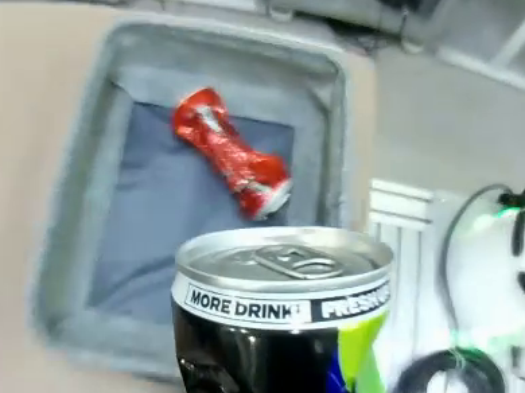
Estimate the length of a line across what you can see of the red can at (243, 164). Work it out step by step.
Actual size ≈ 12.6 cm
Edges: (187, 97), (280, 207)
Size in pixels = sqrt((280 - 187)^2 + (207 - 97)^2) = 144 px
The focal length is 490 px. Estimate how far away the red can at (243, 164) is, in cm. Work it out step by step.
Depth = focal length * actual size / size in pixels = 490 * 12.6 / 144 = 42.9 cm
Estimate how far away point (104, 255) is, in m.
0.419
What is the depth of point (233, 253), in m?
0.115
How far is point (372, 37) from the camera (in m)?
1.544
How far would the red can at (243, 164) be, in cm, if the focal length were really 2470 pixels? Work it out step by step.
Depth = focal length * actual size / size in pixels = 2470 * 12.6 / 144 = 216.1 cm
